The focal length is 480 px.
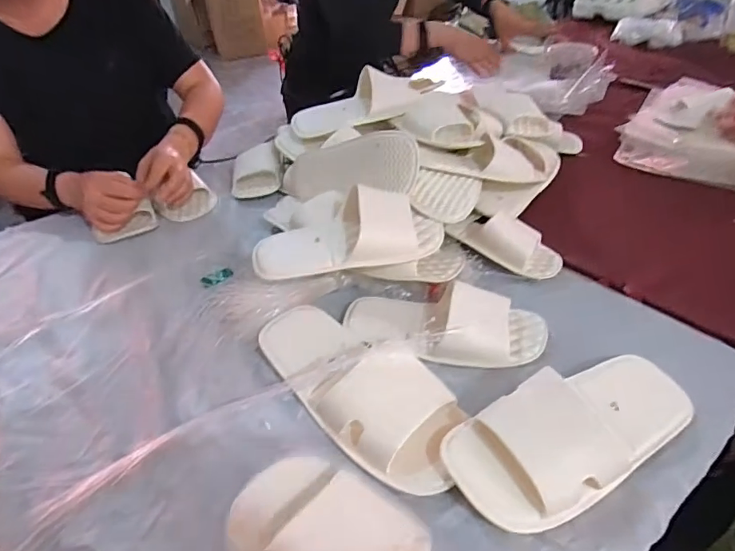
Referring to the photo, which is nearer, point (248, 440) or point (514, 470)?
point (514, 470)

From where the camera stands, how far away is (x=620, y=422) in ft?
1.541

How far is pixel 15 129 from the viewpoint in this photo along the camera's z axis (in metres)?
0.889

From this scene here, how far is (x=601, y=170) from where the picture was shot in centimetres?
92.5

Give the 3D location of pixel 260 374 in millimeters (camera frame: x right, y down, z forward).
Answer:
(-124, 115, 554)

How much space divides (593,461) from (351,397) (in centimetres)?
22.6

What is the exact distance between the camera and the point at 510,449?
0.422 m

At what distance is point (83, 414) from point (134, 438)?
73mm

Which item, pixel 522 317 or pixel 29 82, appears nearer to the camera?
pixel 522 317

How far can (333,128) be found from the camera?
2.749ft

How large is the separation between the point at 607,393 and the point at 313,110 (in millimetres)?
653

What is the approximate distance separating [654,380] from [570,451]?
0.164m

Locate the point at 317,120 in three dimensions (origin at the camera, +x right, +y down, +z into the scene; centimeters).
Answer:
(-8.8, -27.4, 84.5)

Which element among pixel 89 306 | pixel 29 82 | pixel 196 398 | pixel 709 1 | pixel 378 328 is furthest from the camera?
pixel 709 1

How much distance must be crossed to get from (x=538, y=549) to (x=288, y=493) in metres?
0.218

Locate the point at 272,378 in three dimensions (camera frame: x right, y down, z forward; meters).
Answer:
(-0.108, 0.117, 0.549)

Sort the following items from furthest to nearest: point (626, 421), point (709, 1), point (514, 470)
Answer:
1. point (709, 1)
2. point (626, 421)
3. point (514, 470)

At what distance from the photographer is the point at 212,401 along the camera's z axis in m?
0.529

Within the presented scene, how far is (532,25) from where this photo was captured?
1.548 meters

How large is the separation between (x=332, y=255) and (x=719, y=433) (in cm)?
46.2

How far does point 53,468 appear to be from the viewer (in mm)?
476

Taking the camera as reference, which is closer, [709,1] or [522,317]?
[522,317]

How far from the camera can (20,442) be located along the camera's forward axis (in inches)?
19.46
